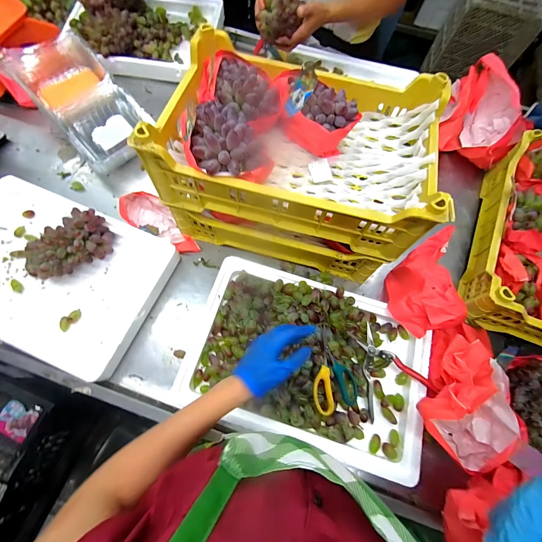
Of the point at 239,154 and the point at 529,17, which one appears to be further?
the point at 529,17

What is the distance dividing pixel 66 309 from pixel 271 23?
2.554 ft

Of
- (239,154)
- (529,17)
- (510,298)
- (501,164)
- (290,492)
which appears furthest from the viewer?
(529,17)

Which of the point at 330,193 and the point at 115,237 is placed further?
the point at 115,237

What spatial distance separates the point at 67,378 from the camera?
0.477 meters

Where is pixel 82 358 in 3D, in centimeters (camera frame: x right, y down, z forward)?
(-36.0, 16.8, 49.5)

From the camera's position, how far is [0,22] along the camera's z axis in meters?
0.725

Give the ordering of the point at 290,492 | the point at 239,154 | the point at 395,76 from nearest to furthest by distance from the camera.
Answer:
1. the point at 290,492
2. the point at 239,154
3. the point at 395,76

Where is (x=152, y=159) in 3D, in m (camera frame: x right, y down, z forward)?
(-0.182, -0.170, 0.397)

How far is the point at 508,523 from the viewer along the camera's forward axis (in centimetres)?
29.3

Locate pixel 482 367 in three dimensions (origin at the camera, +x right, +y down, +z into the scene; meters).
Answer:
(0.391, 0.179, 0.490)

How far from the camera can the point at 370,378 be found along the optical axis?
0.517 meters

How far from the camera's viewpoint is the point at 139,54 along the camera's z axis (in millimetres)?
765

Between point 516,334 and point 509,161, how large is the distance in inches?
15.42

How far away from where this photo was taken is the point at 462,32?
4.432ft

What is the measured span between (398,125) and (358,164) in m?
0.126

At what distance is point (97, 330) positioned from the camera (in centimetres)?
52.0

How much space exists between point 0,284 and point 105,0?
31.76 inches

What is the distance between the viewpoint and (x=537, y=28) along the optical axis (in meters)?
1.216

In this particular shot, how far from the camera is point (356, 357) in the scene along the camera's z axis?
0.527 metres

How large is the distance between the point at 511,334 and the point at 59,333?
921 mm

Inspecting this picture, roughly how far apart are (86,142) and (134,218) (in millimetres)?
237

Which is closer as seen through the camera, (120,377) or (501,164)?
(120,377)
